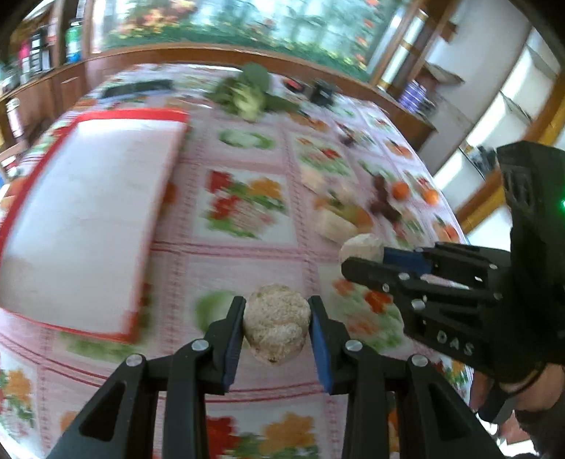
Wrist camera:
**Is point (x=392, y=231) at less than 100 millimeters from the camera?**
nope

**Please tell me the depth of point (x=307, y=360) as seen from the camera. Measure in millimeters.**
158

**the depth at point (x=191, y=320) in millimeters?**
150

